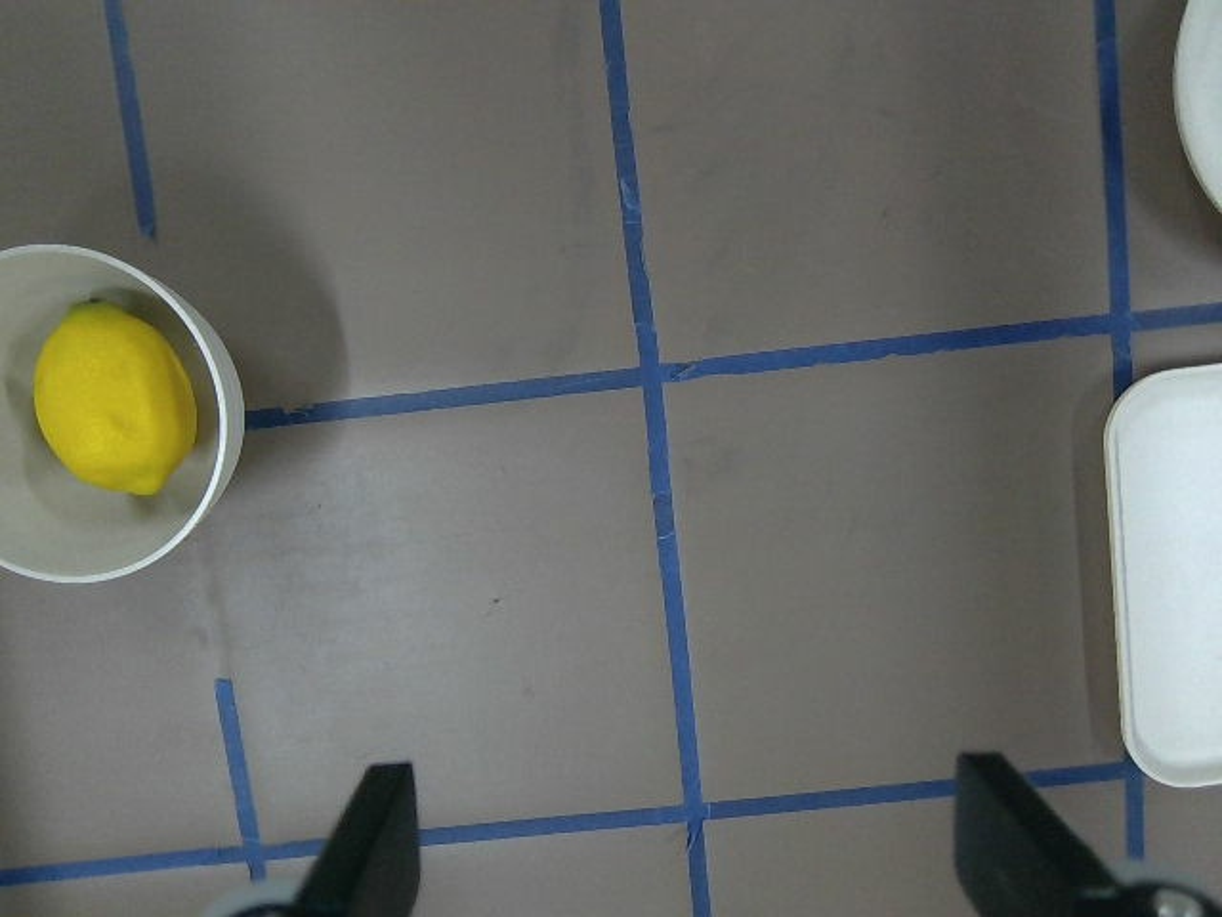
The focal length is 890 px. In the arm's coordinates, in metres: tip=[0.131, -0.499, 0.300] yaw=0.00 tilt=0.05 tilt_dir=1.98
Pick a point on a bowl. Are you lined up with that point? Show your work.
Bowl: at (69, 530)
Spot straight below the gripper: (652, 531)
Gap right in the image ≈ -0.285 m
Gap up in the image ≈ 0.012 m
Image right, in the arm's axes = (cos(yaw), sin(yaw)) = (cos(0.00), sin(0.00)) = (1.000, 0.000)
Image up, in the arm's axes = (-sin(yaw), cos(yaw)) = (0.000, 1.000)
Move = gap right × image right + gap up × image up = -0.285 × (1.000, 0.000) + 0.012 × (0.000, 1.000) = (-0.285, 0.012) m
Goal = tip + move = (0.131, -0.499) + (-0.285, 0.012) = (-0.154, -0.487) m
Distance to move = √((-0.285)² + 0.012²) = 0.285 m
Lined up (within 0.02 m)? 0.285 ≥ 0.02, so no
